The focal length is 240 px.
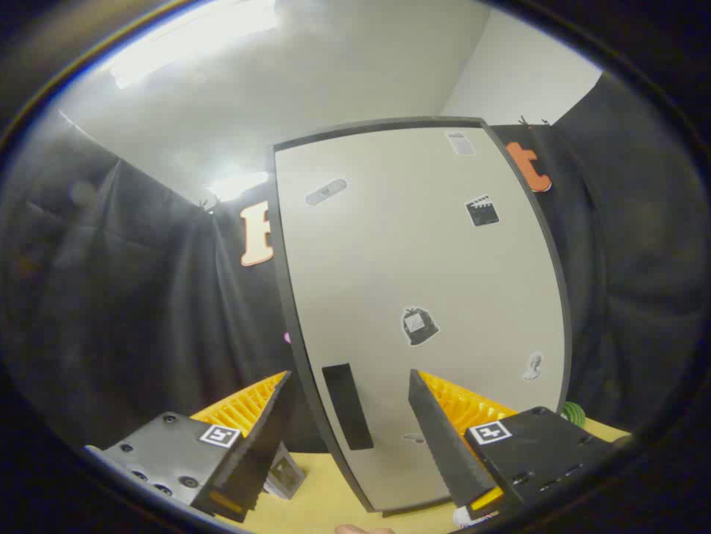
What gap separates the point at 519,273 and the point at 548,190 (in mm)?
802

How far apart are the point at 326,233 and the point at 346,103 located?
5.879ft

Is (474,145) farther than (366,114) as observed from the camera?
No

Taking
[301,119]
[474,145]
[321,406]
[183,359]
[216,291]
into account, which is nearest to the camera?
[321,406]

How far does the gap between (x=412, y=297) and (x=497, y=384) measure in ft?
0.53

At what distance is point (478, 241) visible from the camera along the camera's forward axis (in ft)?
0.82

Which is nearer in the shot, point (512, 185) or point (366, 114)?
point (512, 185)

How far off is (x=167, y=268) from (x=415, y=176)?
0.83 meters

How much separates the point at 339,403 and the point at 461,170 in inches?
13.78

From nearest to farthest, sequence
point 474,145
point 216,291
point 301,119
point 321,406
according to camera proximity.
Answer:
point 321,406 → point 474,145 → point 216,291 → point 301,119

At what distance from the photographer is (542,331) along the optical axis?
220 millimetres

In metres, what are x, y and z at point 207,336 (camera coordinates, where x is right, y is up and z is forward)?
(-0.535, -0.278, 0.722)

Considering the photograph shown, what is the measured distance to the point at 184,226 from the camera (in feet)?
2.54

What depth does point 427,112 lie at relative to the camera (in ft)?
5.39

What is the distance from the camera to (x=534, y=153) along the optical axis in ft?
2.31

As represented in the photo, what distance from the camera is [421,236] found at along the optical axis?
25.6 centimetres

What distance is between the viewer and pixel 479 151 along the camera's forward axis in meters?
0.28

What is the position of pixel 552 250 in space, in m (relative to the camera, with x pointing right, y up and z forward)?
(0.256, 0.028, 0.238)

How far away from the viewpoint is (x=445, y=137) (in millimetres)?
283

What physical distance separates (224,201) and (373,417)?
1147 mm

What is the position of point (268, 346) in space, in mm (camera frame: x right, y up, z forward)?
(-293, -303, 736)

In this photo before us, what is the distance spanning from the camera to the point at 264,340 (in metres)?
0.74

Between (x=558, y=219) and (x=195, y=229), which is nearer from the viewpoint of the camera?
(x=558, y=219)
